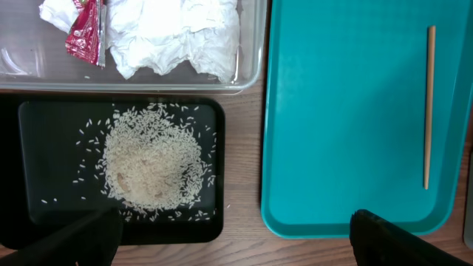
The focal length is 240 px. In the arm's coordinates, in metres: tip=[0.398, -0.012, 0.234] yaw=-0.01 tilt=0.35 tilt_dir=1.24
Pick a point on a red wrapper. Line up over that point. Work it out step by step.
Red wrapper: pixel (86, 38)
Spot straight below the gripper: (217, 136)
Error right in the image: about -0.139 m
Error up in the image: about 0.113 m
Image right, in the arm's axes = (cos(yaw), sin(yaw)) = (cos(-0.01), sin(-0.01)) = (1.000, -0.010)
Image up, in the arm's axes = (-sin(yaw), cos(yaw)) = (0.010, 1.000)
Move = error right * image right + error up * image up = -0.139 * (1.000, -0.010) + 0.113 * (0.010, 1.000) = (-0.138, 0.114) m
Goal = tip + move = (0.398, -0.012) + (-0.138, 0.114) = (0.260, 0.102) m
Length of the move = sqrt((-0.138)^2 + 0.114^2) = 0.179 m
Already lined up (within 0.02 m)? 0.179 >= 0.02, so no
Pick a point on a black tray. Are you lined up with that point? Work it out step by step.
Black tray: pixel (52, 114)
Spot straight below the gripper: (217, 136)
Error right in the image: about -0.210 m
Error up in the image: about 0.029 m
Image right, in the arm's axes = (cos(yaw), sin(yaw)) = (cos(-0.01), sin(-0.01)) = (1.000, -0.010)
Image up, in the arm's axes = (-sin(yaw), cos(yaw)) = (0.010, 1.000)
Move = error right * image right + error up * image up = -0.210 * (1.000, -0.010) + 0.029 * (0.010, 1.000) = (-0.210, 0.031) m
Goal = tip + move = (0.398, -0.012) + (-0.210, 0.031) = (0.188, 0.019) m
Length of the move = sqrt((-0.210)^2 + 0.031^2) = 0.212 m
Lined up (within 0.02 m)? 0.212 >= 0.02, so no
